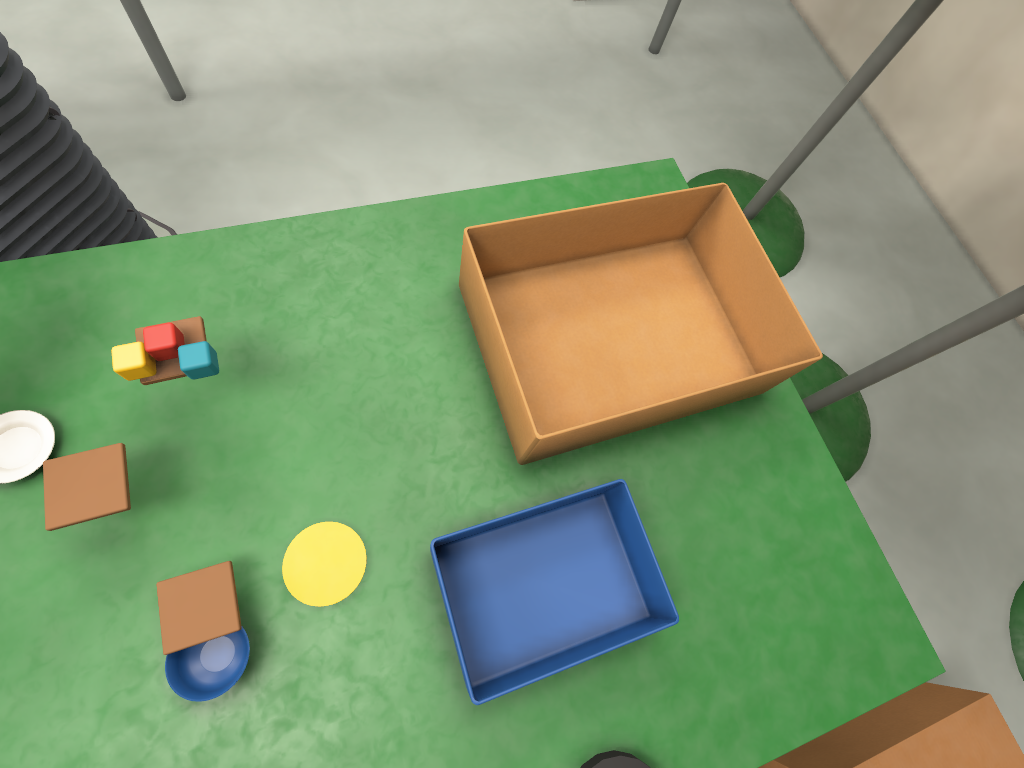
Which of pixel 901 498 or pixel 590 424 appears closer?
pixel 590 424

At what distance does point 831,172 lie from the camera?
2515 millimetres

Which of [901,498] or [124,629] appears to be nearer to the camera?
[124,629]

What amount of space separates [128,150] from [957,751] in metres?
3.198

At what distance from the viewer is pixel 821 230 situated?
2.365 m

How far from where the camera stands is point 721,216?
3.542 ft

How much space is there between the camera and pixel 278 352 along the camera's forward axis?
96.9cm

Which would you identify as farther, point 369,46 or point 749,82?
point 749,82

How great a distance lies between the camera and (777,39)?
2.841m

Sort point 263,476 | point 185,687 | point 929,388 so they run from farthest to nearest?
point 929,388 → point 263,476 → point 185,687

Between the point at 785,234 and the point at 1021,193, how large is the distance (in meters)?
0.993

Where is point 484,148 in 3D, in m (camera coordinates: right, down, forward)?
(-0.118, -1.011, 2.249)

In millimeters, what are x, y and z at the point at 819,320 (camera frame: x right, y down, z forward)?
(1276, -263, 2174)

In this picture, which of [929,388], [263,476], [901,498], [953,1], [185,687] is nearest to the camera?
[185,687]

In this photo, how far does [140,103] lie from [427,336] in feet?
6.420

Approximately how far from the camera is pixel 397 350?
1.006 metres

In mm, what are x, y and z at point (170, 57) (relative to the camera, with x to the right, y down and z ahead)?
(-1421, -1358, 2179)

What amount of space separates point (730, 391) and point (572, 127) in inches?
73.16

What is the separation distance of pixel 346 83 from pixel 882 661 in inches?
103.40

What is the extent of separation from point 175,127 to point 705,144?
7.439ft

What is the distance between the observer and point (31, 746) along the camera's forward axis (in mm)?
714

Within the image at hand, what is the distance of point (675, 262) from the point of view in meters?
1.176

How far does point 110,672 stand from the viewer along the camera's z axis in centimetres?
75.6
